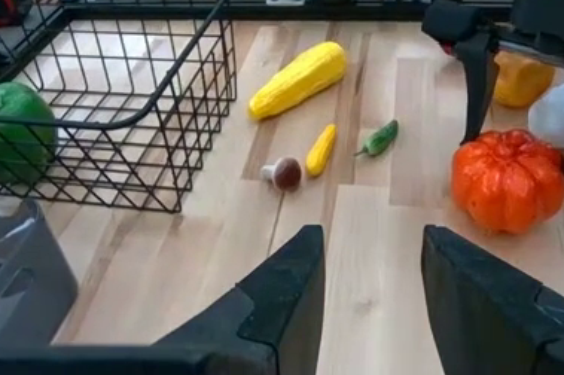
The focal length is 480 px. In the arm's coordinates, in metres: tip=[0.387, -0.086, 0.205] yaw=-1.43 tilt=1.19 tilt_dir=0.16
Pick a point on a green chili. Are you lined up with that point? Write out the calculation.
Green chili: at (378, 136)
Where the gripper would land if it went straight down: below the image
Gap right in the image: about 0.026 m
Gap up in the image: about 0.267 m
Image right, in the arm's axes = (cos(yaw), sin(yaw)) = (cos(-1.43), sin(-1.43)) = (0.140, -0.990)
Image up, in the arm's axes = (-sin(yaw), cos(yaw)) = (0.990, 0.140)
Move = gap right * image right + gap up * image up = 0.026 * (0.140, -0.990) + 0.267 * (0.990, 0.140) = (0.268, 0.012) m
Target = tip + move = (0.387, -0.086) + (0.268, 0.012) = (0.655, -0.074) m
Length of the move = sqrt(0.268^2 + 0.012^2) = 0.268 m
Lined up (within 0.02 m)? 0.268 >= 0.02, so no
